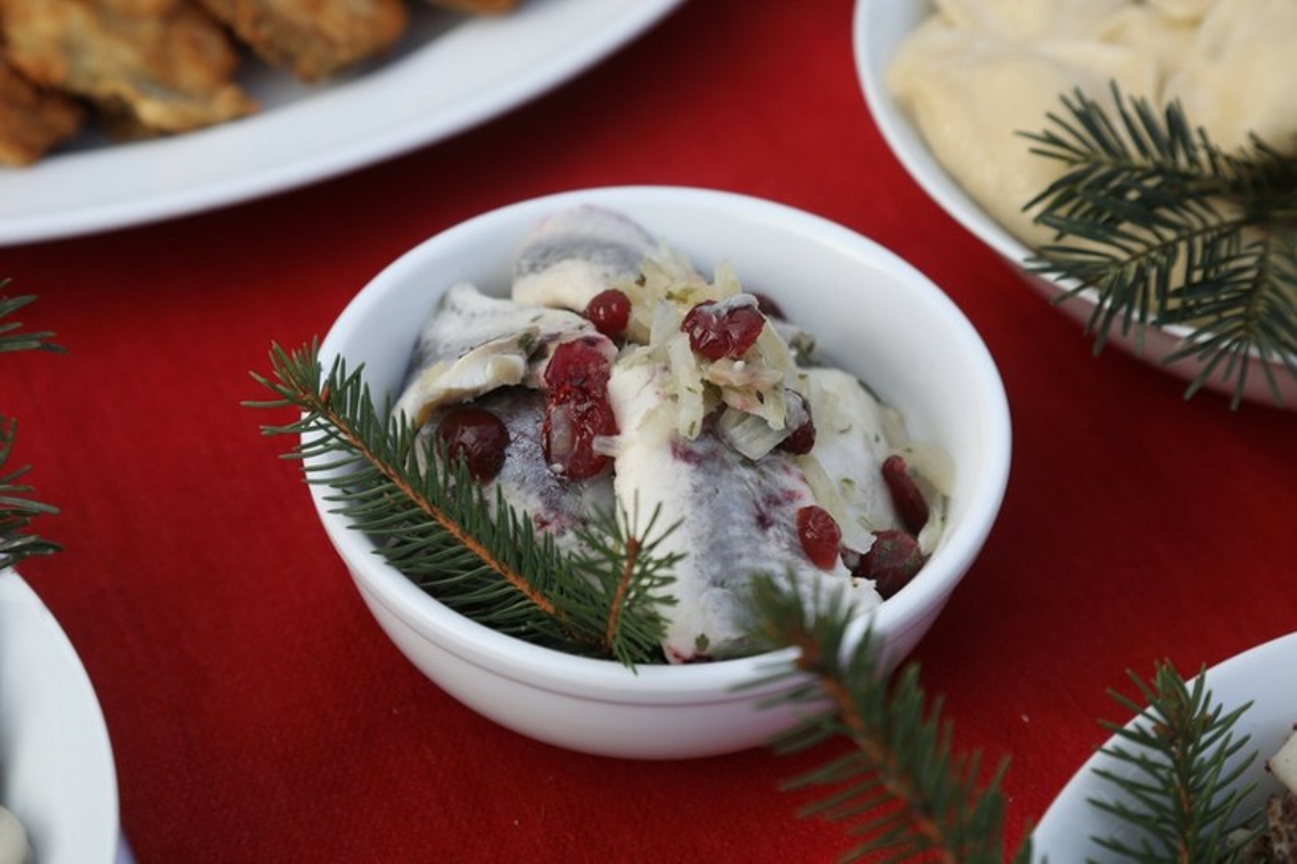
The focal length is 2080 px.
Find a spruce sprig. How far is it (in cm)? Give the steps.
Position in the image: (468, 525)
Endpoints: (255, 379), (656, 643)
Size in the image = √((656 - 255)² + (643 - 379)²) = 480 px
Physical size ≈ 9.2 cm
Distance = focal length · physical size / size in the image = 2080 · 9.2 / 480 = 39.9 cm
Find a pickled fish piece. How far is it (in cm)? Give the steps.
Position in the image: (713, 519)
Endpoints: (618, 366), (748, 624)
Size in the image = √((748 - 618)² + (624 - 366)²) = 289 px
Physical size ≈ 5.6 cm
Distance = focal length · physical size / size in the image = 2080 · 5.6 / 289 = 40.3 cm
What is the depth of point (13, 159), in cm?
55.7
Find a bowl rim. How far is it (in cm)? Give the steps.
Position in the image: (667, 677)
Endpoints: (347, 562), (997, 371)
Size in the image = √((997 - 347)² + (562 - 371)²) = 677 px
Physical size ≈ 13.0 cm
Distance = focal length · physical size / size in the image = 2080 · 13.0 / 677 = 39.9 cm
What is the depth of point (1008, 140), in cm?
50.6
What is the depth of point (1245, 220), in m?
0.473
